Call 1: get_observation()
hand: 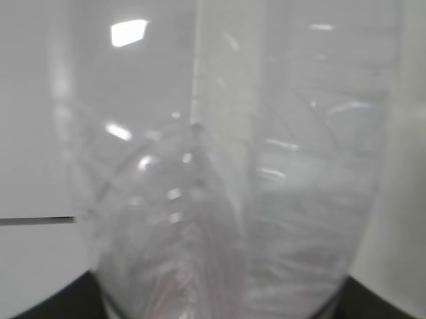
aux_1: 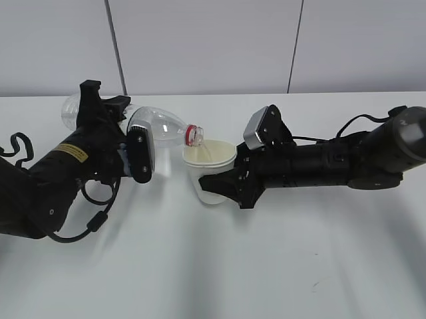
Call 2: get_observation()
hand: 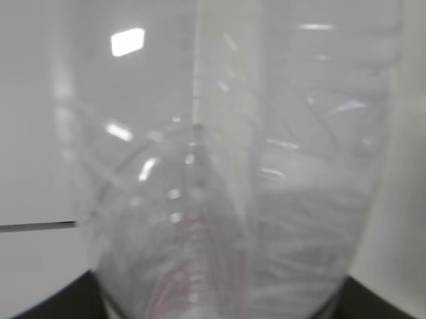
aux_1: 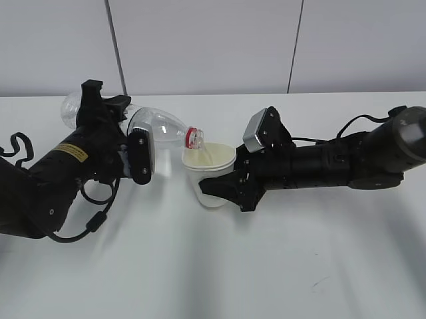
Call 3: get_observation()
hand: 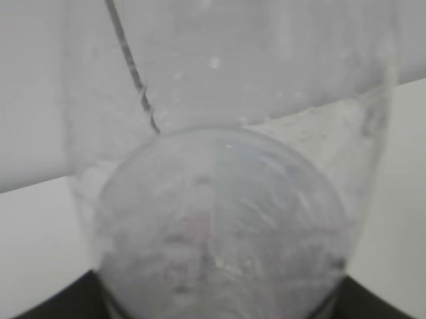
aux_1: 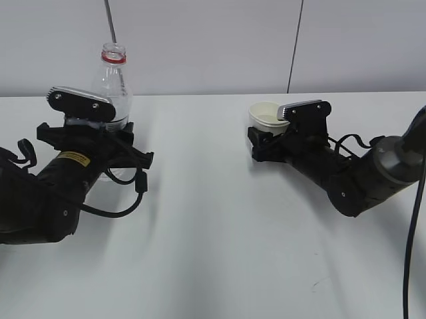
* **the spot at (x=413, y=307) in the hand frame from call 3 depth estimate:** 0.182 m
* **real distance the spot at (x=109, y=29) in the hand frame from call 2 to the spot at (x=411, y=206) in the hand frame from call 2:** 0.273 m
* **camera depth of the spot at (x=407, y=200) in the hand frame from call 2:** 0.198 m
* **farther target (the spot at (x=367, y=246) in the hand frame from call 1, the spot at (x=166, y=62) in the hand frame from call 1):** The spot at (x=166, y=62) in the hand frame from call 1
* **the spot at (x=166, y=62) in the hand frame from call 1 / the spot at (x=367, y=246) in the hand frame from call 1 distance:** 0.229 m
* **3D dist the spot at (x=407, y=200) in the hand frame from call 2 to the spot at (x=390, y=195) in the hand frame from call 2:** 0.016 m
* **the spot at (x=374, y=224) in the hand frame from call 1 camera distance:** 0.227 m
